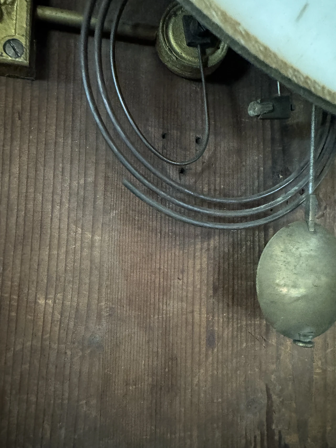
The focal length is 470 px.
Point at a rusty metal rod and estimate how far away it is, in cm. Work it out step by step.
Position in the image: (78, 19)
Edges: (35, 12), (156, 36)
Size in the image = sqrt((156 - 35)**2 + (36 - 12)**2) = 123 px
Physical size ~ 7.6 cm
Distance = focal length * physical size / size in the image = 470 * 7.6 / 123 = 29.0 cm
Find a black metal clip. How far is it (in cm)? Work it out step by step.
Position in the image: (271, 108)
Edges: (247, 110), (292, 106)
Size in the image = sqrt((292 - 247)**2 + (110 - 106)**2) = 45 px
Physical size ~ 2.9 cm
Distance = focal length * physical size / size in the image = 470 * 2.9 / 45 = 30.3 cm
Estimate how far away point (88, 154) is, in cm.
29.9
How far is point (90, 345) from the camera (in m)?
0.293
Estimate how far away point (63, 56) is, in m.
0.298
